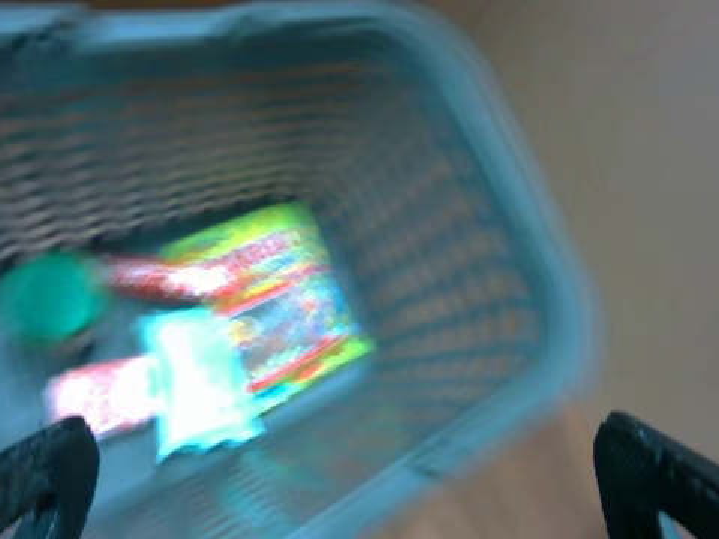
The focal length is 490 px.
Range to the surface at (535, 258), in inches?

14.4 inches

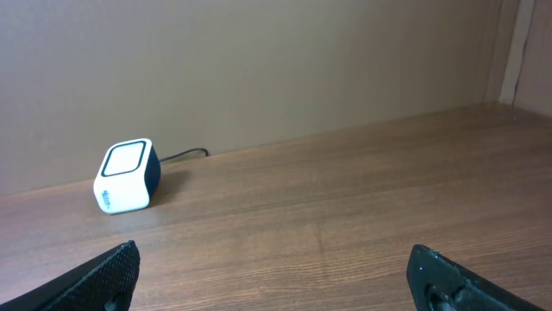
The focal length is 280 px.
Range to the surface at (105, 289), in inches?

3.0 inches

